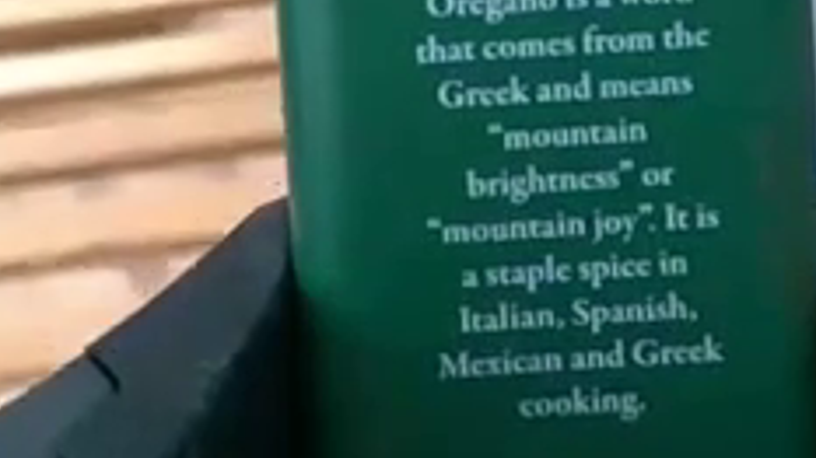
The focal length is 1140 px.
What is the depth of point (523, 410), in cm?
8.5
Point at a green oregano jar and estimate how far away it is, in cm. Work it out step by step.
Location: (551, 89)
Edges: (287, 92), (815, 62)
Size in pixels = sqrt((815 - 287)^2 + (92 - 62)^2) = 529 px
True size: about 4.1 cm
Distance from the camera = focal length * true size / size in pixels = 1140 * 4.1 / 529 = 8.8 cm
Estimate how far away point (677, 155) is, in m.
0.085
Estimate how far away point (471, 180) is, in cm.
8.5
